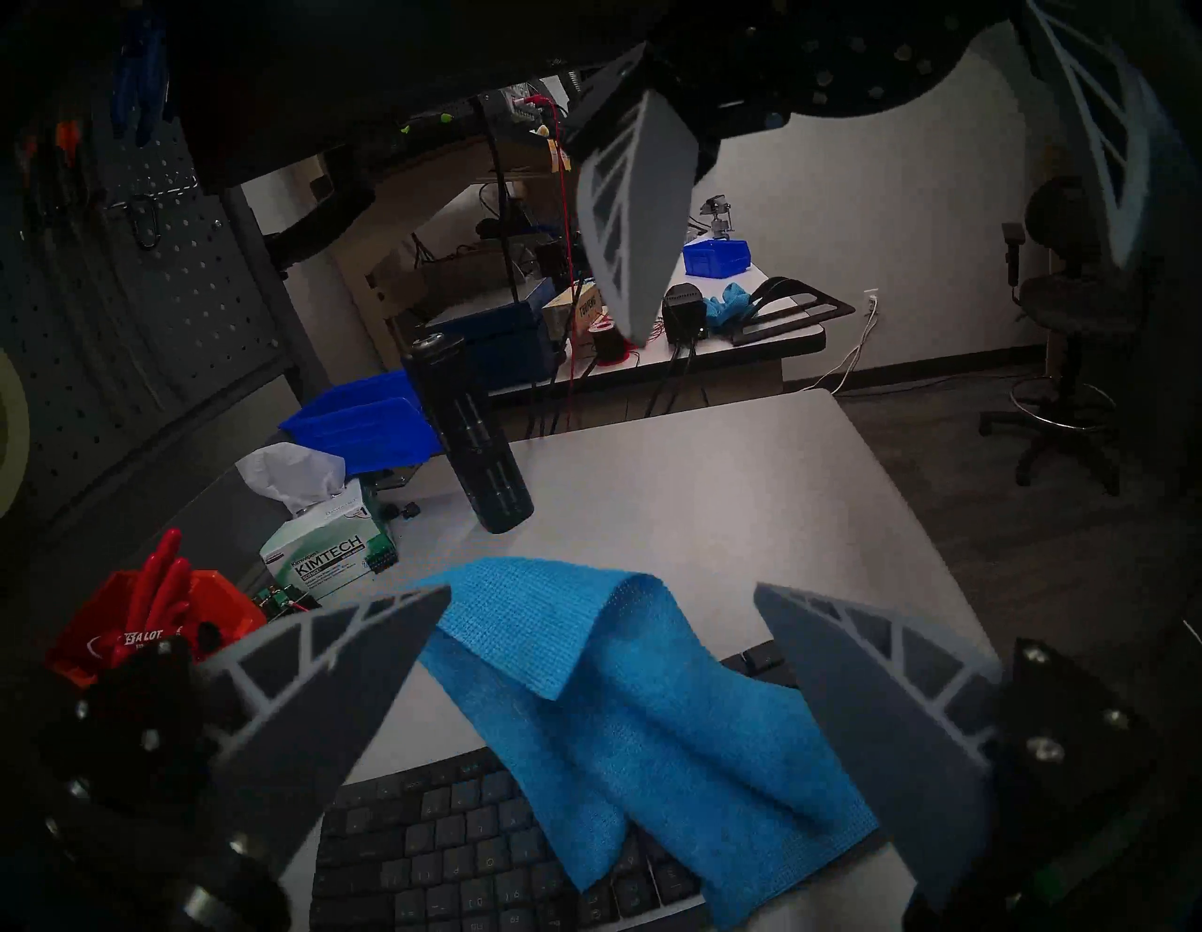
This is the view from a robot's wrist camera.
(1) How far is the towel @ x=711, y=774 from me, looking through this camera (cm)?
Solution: 18.1 centimetres.
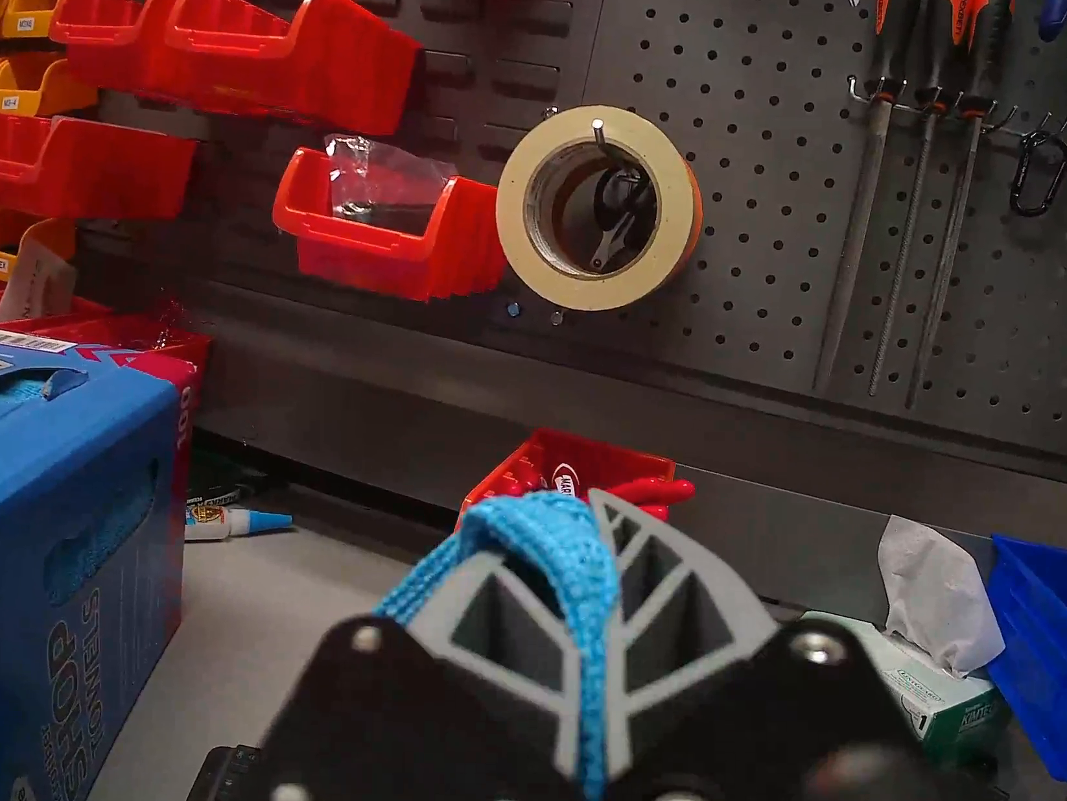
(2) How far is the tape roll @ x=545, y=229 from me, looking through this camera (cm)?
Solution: 39.9 centimetres.
